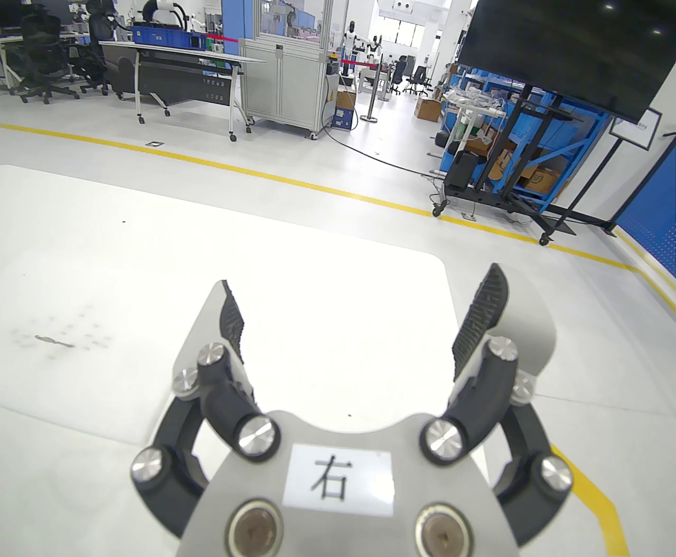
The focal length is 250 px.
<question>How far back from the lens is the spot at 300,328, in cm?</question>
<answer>~33.8 cm</answer>
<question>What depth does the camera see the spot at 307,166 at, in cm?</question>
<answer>~251.8 cm</answer>
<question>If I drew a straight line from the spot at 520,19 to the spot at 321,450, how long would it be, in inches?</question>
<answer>~90.5 in</answer>
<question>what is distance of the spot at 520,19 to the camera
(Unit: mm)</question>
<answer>~1397 mm</answer>
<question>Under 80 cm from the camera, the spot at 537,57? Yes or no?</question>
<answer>no</answer>
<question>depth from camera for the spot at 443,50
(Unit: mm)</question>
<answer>~5072 mm</answer>
